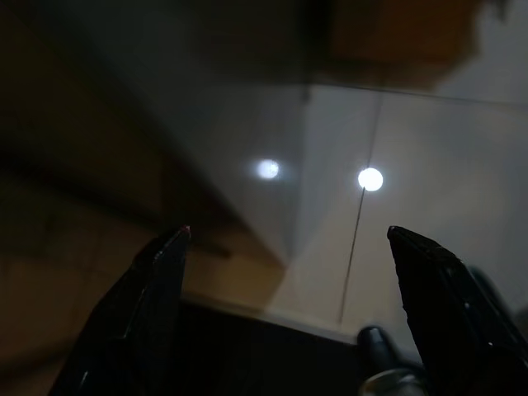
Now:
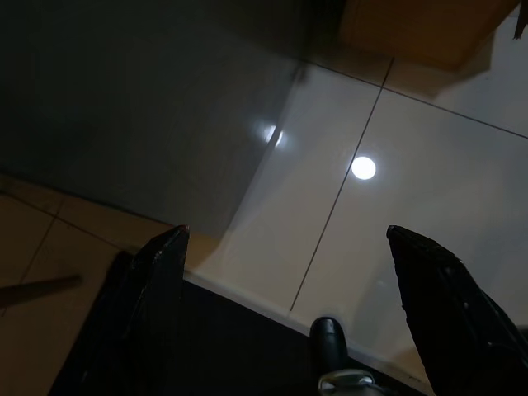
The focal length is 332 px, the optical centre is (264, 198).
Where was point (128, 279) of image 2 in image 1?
on the gripper
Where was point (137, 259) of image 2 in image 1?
on the gripper
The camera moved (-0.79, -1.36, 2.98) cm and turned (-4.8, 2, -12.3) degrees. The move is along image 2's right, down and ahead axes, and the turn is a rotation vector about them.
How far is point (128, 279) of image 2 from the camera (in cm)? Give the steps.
Match in image 1: it moves with the camera, so can't triangulate
Depth ≈ 7.8 cm
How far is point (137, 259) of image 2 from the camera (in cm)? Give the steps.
Match in image 1: it moves with the camera, so can't triangulate
Depth ≈ 8.5 cm
